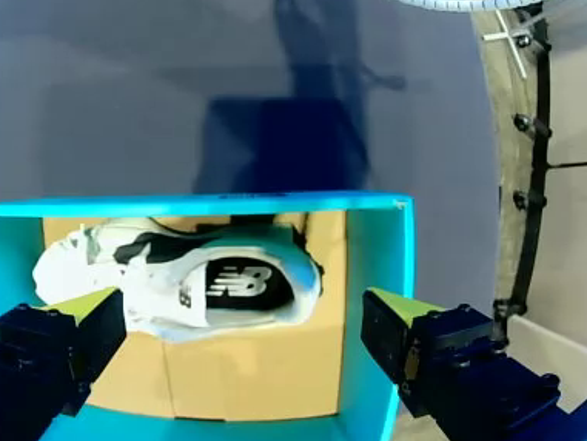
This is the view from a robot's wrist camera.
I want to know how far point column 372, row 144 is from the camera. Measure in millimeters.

That's 359 millimeters.

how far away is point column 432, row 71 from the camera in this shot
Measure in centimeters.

Point column 432, row 71 sits about 36.4 centimeters away.

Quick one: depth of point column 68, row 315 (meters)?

Looks like 0.068 meters.

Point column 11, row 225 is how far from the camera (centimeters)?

24.2 centimeters, roughly.

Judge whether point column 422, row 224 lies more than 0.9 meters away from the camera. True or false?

false

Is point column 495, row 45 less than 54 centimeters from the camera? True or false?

false

